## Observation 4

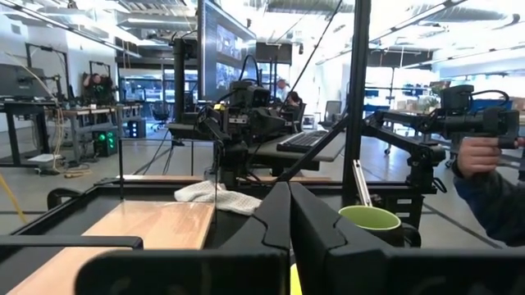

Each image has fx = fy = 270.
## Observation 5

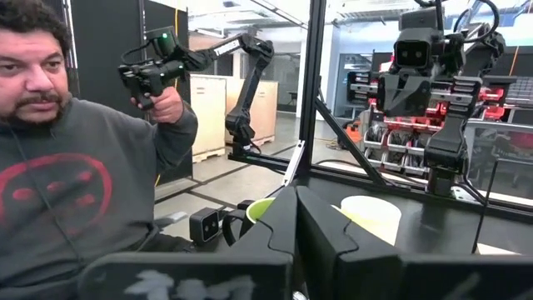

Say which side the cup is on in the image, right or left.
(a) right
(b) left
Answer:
a
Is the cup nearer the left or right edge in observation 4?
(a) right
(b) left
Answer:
a
